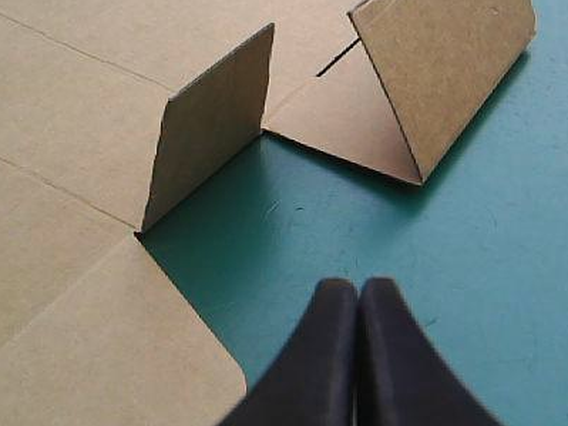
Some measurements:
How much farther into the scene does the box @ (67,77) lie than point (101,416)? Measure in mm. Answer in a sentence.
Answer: The range offset of the box @ (67,77) beyond point (101,416) is 151 millimetres.
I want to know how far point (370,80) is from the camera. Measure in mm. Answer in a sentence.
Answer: Looking through the camera, point (370,80) is about 434 millimetres away.
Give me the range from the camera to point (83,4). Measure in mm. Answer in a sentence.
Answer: From the viewpoint of this photo, point (83,4) is 498 millimetres away.
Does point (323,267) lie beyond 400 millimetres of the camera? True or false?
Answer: false
